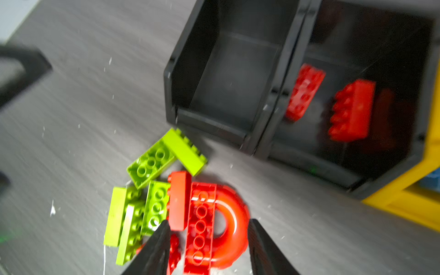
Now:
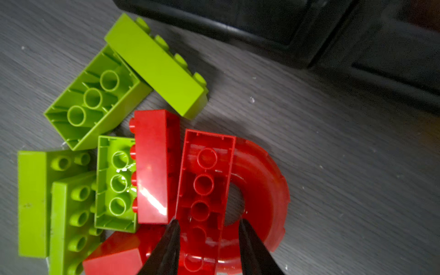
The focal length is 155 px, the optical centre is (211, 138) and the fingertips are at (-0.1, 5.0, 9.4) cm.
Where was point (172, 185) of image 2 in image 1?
[186, 211]
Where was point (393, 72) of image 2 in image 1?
[287, 162]
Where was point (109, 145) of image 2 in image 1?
[153, 186]
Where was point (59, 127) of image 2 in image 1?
[132, 176]
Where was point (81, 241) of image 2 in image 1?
[134, 240]
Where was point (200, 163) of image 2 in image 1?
[199, 199]
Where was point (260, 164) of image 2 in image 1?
[232, 201]
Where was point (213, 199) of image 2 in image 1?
[207, 221]
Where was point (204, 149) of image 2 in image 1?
[201, 192]
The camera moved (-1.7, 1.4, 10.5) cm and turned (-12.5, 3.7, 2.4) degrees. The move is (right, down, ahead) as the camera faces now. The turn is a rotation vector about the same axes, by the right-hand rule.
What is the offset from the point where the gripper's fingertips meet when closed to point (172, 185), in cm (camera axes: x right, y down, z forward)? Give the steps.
Same point in image 1: (186, 211)
Lens distortion: small, but non-square pixels can throw off triangulation
Estimated depth ≈ 9.8 cm
Right of the camera ≈ -2.5 cm
Down from the camera ≈ 2.8 cm
Offset = (right, down, depth) − fingertips = (-2.5, 2.8, 9.8) − (-0.1, 5.0, 9.4) = (-2.4, -2.2, 0.4) cm
Is that point where the fingertips would close? maybe
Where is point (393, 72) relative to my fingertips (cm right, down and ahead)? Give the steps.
Same point in image 1: (287, 162)
Lens distortion: small
Corrected for the turn = (287, 162) rotated by (12.5, -3.7, -2.4) degrees = (275, 125)
Shift in x = 275 − 393 = -118 px
Pixels from centre = 275 − 211 = 64 px
Depth = (focal length × move right − pixels from centre × move ahead) ÷ shift = (155 × (-1.7) − 64 × 10.5) ÷ (-118) = (-263.5 − 672) ÷ (-118) = -935.5 ÷ (-118) = 7.9 cm
Right of the camera ≈ 9.4 cm
Down from the camera ≈ -3.1 cm
Offset = (right, down, depth) − fingertips = (9.4, -3.1, 7.9) − (-0.1, 5.0, 9.4) = (9.5, -8.1, -1.5) cm
Is that point where the fingertips would close? no
